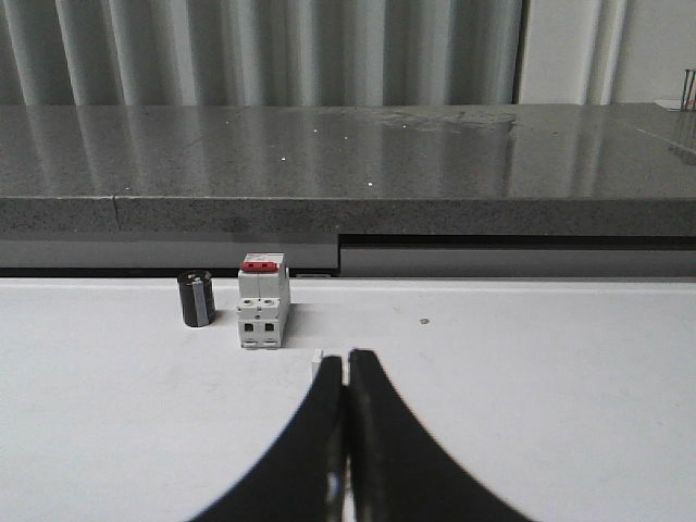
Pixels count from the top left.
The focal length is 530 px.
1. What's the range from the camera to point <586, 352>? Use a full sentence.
The camera sees point <586, 352> at a depth of 17.8in.
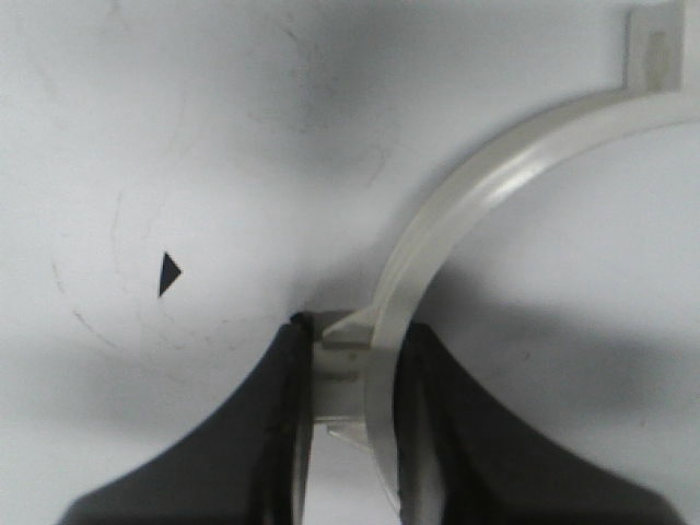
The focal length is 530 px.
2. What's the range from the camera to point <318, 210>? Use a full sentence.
The camera sees point <318, 210> at a depth of 4.7in.
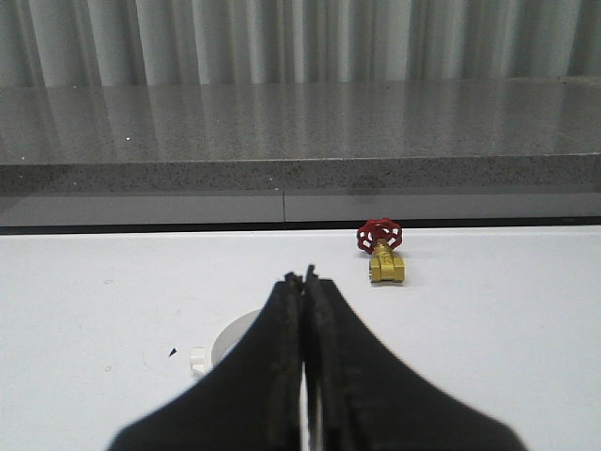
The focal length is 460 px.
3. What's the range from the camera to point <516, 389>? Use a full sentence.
The camera sees point <516, 389> at a depth of 13.7in.
